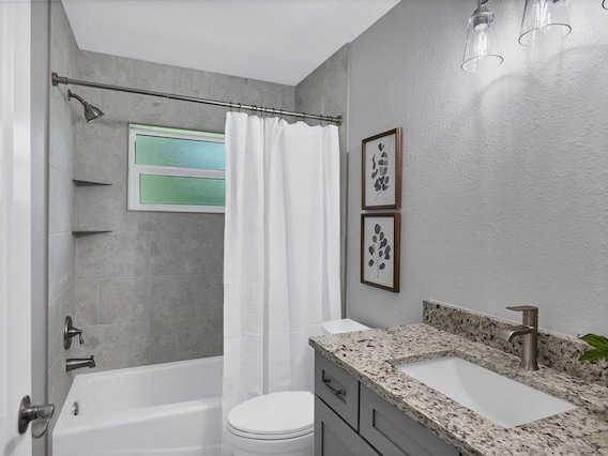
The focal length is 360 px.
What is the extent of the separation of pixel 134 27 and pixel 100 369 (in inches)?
87.7

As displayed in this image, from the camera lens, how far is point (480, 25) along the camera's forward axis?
3.90 ft

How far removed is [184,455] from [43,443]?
26.3 inches

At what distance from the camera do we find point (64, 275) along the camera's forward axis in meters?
2.02

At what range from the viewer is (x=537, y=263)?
1.19 meters

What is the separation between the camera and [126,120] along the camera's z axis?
2.52m

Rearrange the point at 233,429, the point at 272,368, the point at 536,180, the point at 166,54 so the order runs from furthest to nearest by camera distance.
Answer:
the point at 166,54
the point at 272,368
the point at 233,429
the point at 536,180

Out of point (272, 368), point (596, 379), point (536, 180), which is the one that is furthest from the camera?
point (272, 368)

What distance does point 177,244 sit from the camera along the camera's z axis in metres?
2.69

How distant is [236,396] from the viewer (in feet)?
6.46

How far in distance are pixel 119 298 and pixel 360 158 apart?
6.23 ft

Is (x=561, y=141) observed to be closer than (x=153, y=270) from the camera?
Yes

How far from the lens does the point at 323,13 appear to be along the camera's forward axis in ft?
6.43

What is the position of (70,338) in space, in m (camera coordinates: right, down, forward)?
(-1.35, 0.64, 2.09)

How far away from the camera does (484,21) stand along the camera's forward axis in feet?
3.86

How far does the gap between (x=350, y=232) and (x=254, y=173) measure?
2.29 feet

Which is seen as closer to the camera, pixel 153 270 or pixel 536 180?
pixel 536 180

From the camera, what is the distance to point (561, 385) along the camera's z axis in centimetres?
99

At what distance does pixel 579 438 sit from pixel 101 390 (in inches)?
102

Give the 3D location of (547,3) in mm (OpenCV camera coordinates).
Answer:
(690, -635, 1009)

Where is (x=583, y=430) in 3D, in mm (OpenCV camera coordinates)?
(618, 447, 784)

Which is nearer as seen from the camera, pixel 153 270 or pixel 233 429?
pixel 233 429

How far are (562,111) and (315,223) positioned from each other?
134 cm
